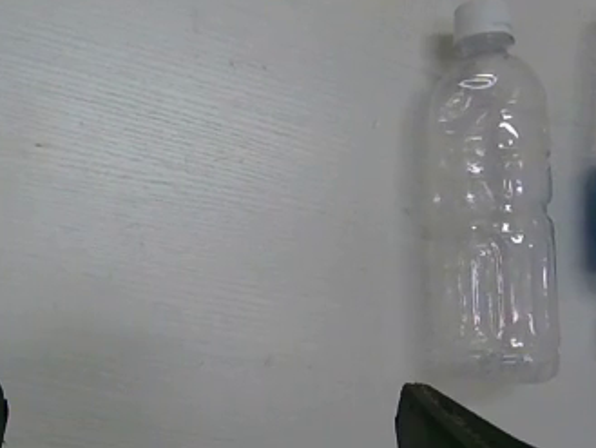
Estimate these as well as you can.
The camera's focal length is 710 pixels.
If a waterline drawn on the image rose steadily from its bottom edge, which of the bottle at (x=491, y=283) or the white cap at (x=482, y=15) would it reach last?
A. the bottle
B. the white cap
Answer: B. the white cap
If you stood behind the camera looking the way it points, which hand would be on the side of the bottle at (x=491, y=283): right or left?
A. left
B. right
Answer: B. right
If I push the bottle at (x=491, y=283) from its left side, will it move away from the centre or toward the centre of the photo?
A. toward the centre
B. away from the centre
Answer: B. away from the centre
